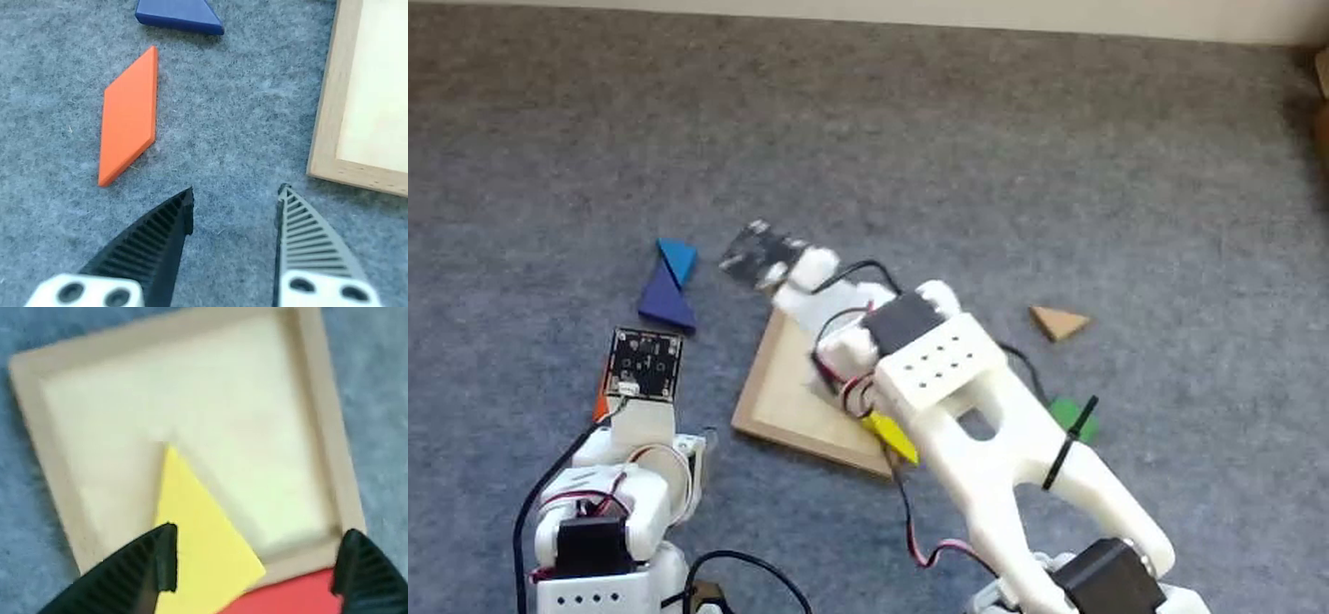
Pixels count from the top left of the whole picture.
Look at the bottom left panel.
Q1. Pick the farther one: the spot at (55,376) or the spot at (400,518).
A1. The spot at (400,518)

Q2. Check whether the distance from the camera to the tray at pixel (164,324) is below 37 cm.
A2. Yes

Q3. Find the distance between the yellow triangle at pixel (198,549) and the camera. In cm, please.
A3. 17.7 cm

